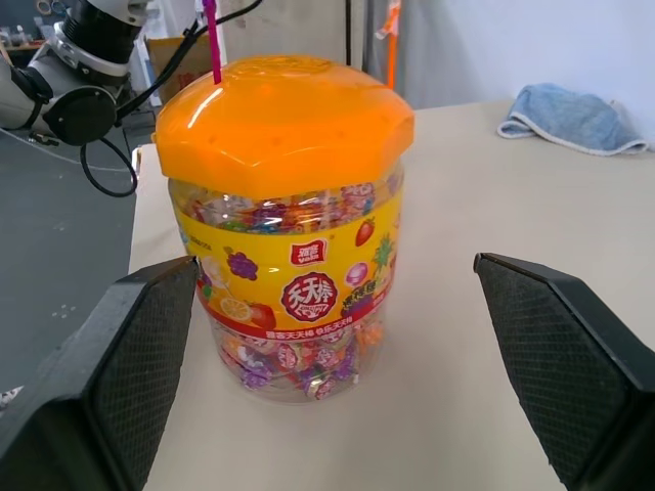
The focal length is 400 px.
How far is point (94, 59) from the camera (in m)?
0.346
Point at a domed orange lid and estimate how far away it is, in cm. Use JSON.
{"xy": [290, 125], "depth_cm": 17.5}
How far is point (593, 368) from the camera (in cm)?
6.1
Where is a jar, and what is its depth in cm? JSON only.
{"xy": [278, 155], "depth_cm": 17.0}
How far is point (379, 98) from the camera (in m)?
0.202
